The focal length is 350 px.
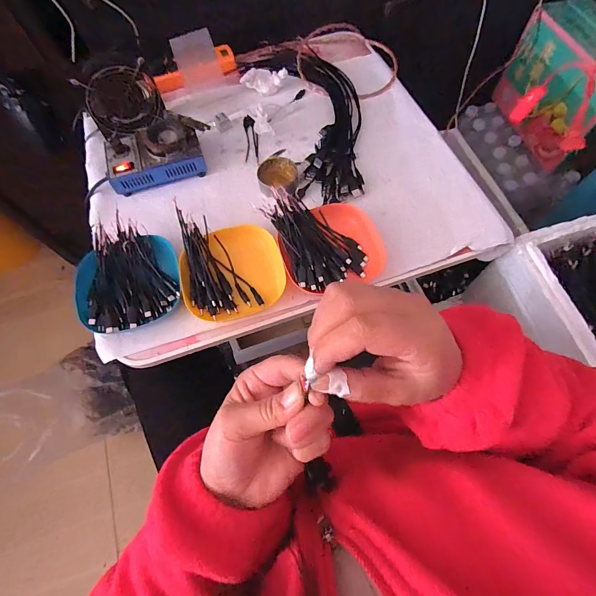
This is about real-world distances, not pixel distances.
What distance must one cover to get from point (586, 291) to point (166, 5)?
0.905m

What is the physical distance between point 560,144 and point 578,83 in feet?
0.451

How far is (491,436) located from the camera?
0.239 m

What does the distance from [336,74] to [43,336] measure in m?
1.345

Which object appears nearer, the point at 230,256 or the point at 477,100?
the point at 230,256

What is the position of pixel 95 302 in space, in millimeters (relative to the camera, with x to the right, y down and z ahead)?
(-271, 7, 461)

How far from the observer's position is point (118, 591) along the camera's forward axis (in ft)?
0.833

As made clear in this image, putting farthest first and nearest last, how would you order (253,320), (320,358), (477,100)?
(477,100)
(253,320)
(320,358)

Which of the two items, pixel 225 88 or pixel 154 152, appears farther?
pixel 225 88

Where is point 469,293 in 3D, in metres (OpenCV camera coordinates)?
(0.338, -0.009, 0.680)

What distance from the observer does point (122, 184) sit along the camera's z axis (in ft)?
1.792

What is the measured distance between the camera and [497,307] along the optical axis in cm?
59.7

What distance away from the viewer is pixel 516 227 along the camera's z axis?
34.64 inches

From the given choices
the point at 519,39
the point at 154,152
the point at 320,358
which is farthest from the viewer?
the point at 519,39

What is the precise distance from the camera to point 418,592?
18.1 cm

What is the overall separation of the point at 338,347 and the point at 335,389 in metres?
0.029

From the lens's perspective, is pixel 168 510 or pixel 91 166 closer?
pixel 168 510

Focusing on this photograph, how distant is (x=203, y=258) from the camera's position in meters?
0.483

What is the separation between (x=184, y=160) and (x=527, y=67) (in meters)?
0.907

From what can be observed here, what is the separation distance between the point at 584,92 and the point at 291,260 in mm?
810

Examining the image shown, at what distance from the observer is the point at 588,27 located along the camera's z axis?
2.500ft

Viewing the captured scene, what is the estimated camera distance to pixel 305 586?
0.676 ft

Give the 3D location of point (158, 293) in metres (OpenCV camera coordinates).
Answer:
(-0.192, -0.007, 0.474)
